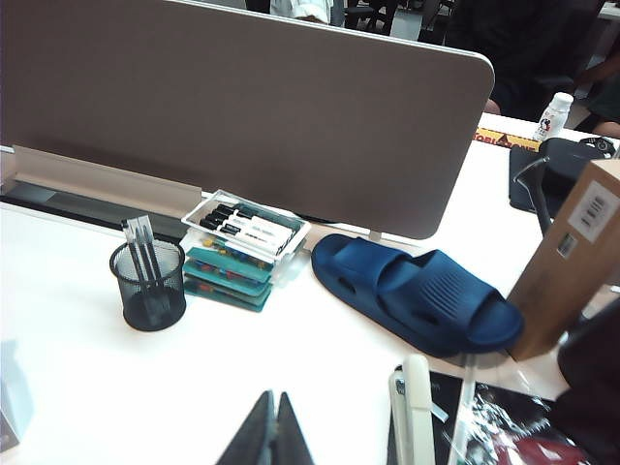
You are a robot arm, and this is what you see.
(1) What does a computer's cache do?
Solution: Stores frequently used data for quick access
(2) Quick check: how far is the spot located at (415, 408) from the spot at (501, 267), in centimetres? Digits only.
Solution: 38.9
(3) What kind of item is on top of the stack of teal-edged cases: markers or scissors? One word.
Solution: Markers
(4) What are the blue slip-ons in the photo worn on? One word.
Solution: Feet
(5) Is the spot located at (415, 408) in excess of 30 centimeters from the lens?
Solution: yes
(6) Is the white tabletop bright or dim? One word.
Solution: Bright
